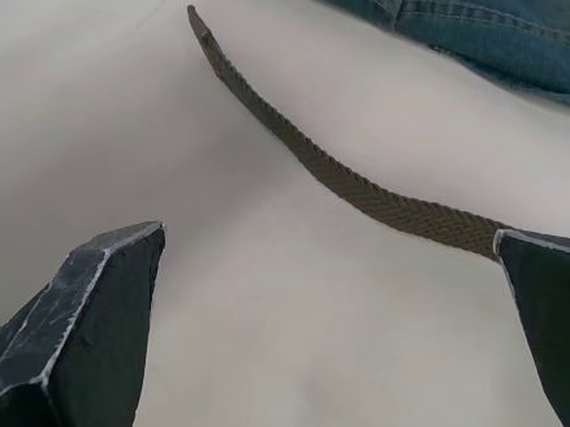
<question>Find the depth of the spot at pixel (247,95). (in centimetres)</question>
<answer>Approx. 26.1 centimeters</answer>
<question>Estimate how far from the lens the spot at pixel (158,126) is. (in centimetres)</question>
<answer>Approx. 25.7 centimeters</answer>
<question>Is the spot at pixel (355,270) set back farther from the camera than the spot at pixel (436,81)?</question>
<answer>No</answer>
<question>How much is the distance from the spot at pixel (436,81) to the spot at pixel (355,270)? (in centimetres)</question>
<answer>Approx. 12.0 centimeters</answer>
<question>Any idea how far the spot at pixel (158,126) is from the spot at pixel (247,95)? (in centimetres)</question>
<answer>Approx. 4.8 centimeters</answer>
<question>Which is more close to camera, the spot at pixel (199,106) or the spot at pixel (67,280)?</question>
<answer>The spot at pixel (67,280)</answer>
